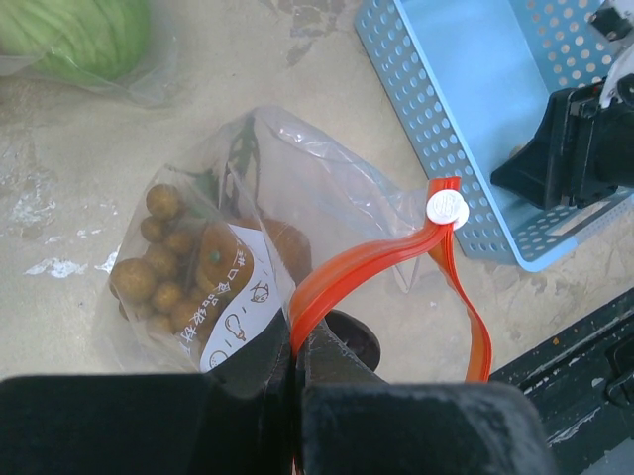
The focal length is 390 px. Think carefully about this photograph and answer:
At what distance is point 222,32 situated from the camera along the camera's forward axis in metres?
0.343

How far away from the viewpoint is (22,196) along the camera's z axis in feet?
0.966

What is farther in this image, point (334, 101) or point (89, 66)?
point (334, 101)

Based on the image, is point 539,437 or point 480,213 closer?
point 539,437

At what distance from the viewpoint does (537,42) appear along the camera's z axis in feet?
1.392

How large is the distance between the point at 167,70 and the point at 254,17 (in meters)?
0.095

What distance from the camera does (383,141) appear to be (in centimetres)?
38.2

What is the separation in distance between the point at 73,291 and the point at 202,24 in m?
0.252

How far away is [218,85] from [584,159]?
0.310 m

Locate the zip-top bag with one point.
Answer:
[327,182]

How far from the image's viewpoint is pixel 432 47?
399 mm

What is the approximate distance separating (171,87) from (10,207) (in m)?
0.157

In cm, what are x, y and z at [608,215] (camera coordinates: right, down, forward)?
(26.2, -2.3, 34.8)

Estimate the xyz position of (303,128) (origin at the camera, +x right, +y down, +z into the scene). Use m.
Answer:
(-0.017, -0.105, 0.357)

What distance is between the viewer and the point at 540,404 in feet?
1.354

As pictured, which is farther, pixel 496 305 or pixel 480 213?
pixel 496 305

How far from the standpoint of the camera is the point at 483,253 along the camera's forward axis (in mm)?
368

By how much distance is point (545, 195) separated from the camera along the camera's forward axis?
33.8 cm
